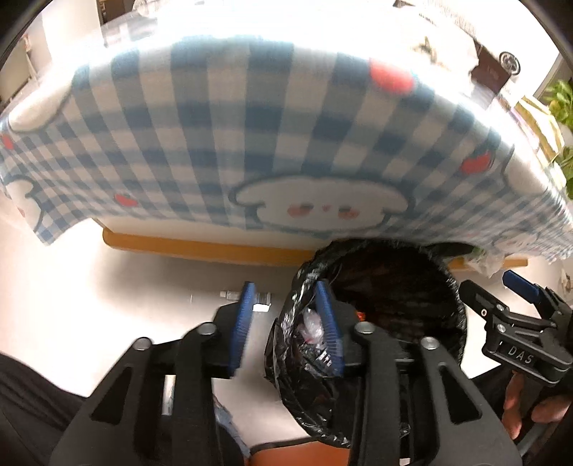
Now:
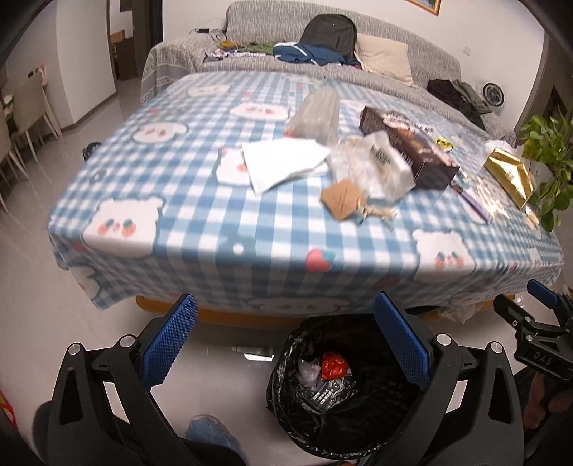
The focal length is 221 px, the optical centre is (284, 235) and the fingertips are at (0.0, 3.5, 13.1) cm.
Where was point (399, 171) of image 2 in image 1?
[460, 41]
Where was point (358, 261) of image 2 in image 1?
[455, 94]
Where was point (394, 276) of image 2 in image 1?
[491, 150]
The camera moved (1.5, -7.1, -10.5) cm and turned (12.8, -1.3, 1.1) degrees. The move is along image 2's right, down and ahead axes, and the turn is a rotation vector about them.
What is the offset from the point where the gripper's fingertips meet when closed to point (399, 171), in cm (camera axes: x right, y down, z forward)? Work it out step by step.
In image 1: (460, 41)
Lens distortion: too large to triangulate
Depth ≈ 21.1 cm
Right of the camera ≈ 12.6 cm
Down from the camera ≈ -7.0 cm
From the fingertips = (right, down, depth) - fingertips = (12.6, -7.0, 21.1) - (0.0, 3.5, 13.1) = (12.6, -10.5, 8.0) cm
Between the fingers? no
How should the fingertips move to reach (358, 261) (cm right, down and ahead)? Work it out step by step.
In image 1: (455, 94)
Lens distortion: too large to triangulate
Depth ≈ 17.7 cm
Right of the camera ≈ 6.2 cm
Down from the camera ≈ 2.2 cm
From the fingertips = (right, down, depth) - fingertips = (6.2, 2.2, 17.7) - (0.0, 3.5, 13.1) = (6.2, -1.3, 4.6) cm
Between the fingers? no
